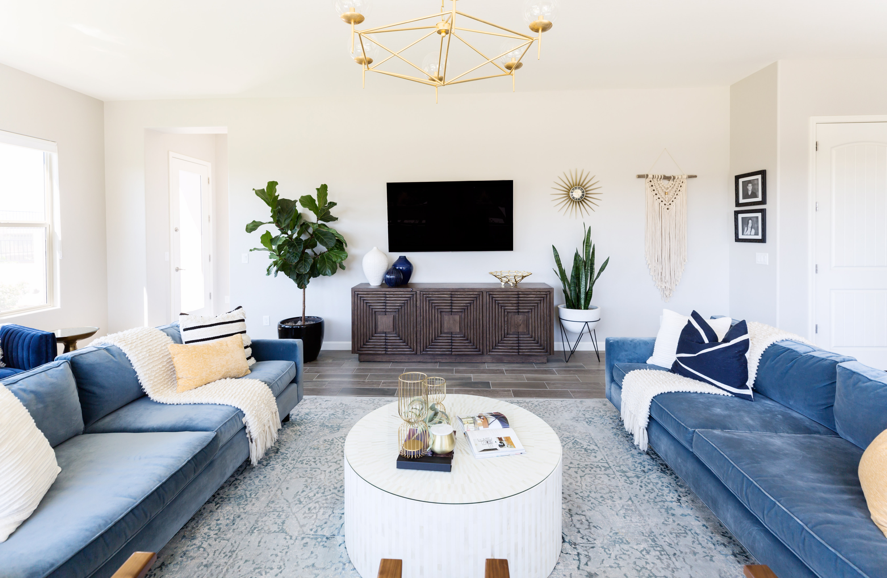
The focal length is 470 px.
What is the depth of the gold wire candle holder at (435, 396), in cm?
204.7
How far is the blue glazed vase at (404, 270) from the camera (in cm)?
480.1
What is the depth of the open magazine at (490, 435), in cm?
196.0
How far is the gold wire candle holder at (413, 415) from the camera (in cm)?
192.4
